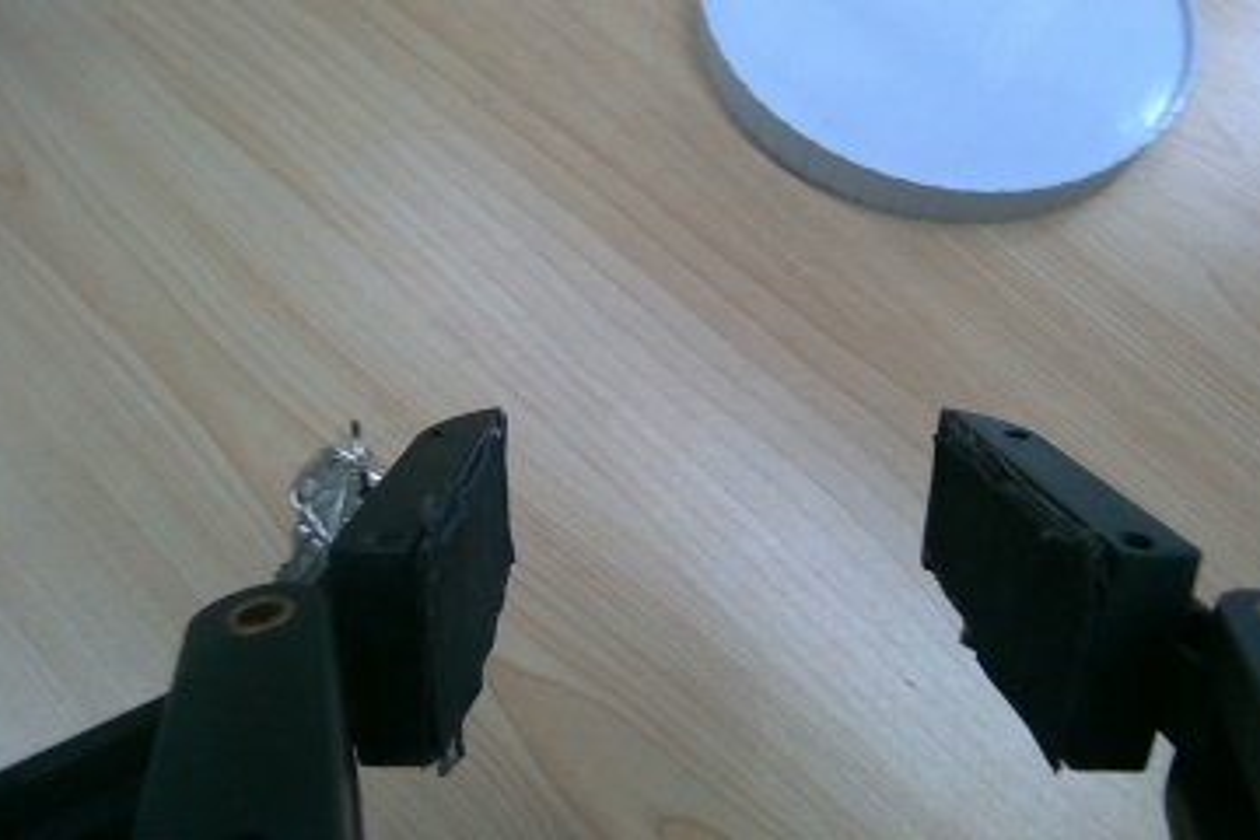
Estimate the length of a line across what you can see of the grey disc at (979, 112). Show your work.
Actual size ~ 14.5 cm
Opposite edges: (729, 112), (1177, 112)
Apparent size = 1177 - 729 = 448 px
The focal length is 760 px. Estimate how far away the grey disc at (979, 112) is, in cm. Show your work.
Distance = focal length * actual size / apparent size = 760 * 14.5 / 448 = 24.6 cm
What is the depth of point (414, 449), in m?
0.09
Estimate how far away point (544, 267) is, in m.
0.23
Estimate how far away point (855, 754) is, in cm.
18.7
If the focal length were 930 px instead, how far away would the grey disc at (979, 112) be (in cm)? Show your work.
Distance = focal length * actual size / apparent size = 930 * 14.5 / 448 = 30.1 cm
